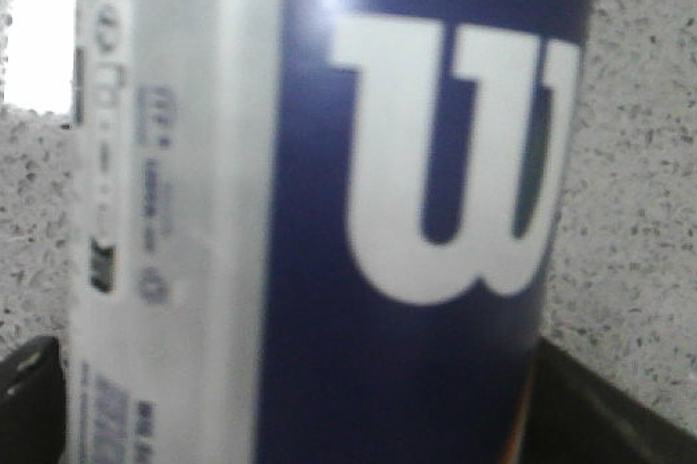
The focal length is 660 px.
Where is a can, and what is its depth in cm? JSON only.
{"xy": [314, 234], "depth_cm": 6.8}
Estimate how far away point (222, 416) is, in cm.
7.2
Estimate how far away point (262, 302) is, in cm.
6.9
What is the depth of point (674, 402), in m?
0.171
